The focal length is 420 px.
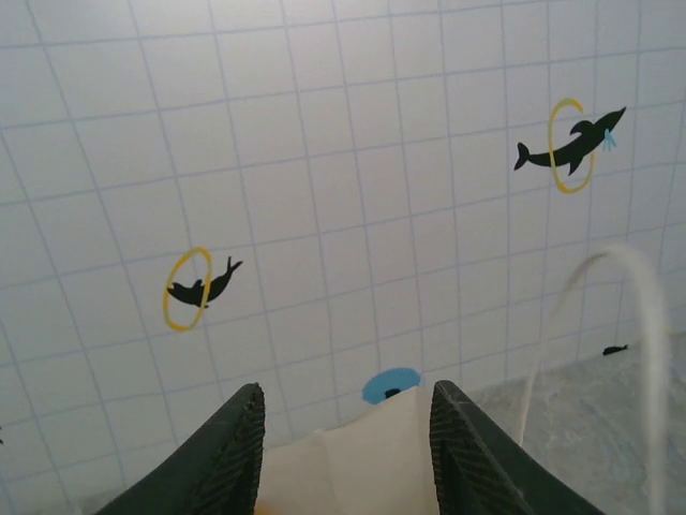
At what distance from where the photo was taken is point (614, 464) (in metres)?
0.469

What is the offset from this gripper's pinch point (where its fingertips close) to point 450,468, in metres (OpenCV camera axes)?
(0.020, 0.007, -0.015)

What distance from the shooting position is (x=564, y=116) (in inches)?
22.03

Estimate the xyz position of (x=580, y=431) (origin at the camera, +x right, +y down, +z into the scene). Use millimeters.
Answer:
(299, 216, 521)

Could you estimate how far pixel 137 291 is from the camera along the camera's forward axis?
1.611 ft

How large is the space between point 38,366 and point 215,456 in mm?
549

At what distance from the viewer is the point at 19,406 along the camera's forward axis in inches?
19.48

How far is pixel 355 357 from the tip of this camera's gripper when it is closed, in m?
0.501

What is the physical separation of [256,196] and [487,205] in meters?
0.307

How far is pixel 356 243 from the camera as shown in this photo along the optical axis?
54.0cm

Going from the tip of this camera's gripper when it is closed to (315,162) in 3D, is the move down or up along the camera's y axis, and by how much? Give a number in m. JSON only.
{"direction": "up", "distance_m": 0.148}

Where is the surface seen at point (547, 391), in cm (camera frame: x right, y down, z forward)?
(29.6, 18.9, 60.1)

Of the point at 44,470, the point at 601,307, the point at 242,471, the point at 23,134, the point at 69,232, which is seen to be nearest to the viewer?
the point at 242,471

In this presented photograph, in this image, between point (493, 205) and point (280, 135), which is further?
point (493, 205)

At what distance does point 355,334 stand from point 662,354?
485mm

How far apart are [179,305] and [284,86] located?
0.285 meters

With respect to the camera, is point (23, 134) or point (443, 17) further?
point (443, 17)

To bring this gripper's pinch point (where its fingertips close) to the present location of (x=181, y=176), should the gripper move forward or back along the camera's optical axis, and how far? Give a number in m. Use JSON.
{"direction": "forward", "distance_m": 0.373}

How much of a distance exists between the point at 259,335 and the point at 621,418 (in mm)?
475

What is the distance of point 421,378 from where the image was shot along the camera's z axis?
2.042 feet

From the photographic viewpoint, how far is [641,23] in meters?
0.548

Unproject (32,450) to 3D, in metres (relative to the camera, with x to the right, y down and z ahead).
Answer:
(-0.382, 0.235, 0.513)

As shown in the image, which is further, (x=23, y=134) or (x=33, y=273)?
(x=33, y=273)

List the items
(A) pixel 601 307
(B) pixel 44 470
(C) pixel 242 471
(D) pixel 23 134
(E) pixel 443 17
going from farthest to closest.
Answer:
1. (A) pixel 601 307
2. (B) pixel 44 470
3. (E) pixel 443 17
4. (D) pixel 23 134
5. (C) pixel 242 471

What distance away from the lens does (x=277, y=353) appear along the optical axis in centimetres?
55.6

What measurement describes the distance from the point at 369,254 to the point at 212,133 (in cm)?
23.9

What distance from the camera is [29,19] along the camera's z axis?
0.397 metres
